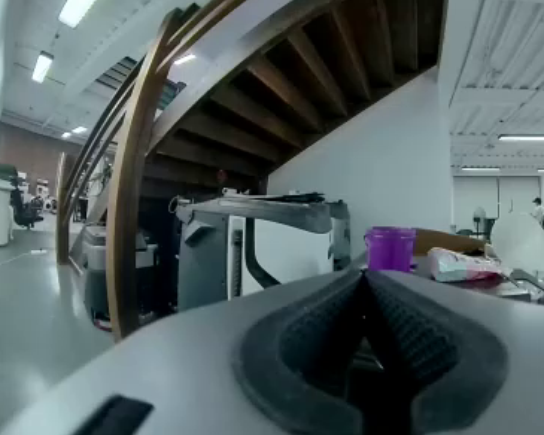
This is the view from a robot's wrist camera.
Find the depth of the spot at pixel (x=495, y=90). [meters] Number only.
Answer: 1.48
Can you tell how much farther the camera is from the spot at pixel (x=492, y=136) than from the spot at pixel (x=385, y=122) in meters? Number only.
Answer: 0.62
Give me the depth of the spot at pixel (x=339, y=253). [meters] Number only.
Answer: 1.63
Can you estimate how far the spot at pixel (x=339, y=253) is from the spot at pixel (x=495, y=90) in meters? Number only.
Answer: 2.72
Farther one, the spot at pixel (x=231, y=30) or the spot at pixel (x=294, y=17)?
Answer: spot at pixel (x=231, y=30)
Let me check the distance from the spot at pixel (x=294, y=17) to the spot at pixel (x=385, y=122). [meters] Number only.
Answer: 1.33
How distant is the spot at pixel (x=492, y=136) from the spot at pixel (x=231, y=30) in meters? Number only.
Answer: 4.14
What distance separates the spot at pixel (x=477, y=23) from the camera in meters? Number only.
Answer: 0.68
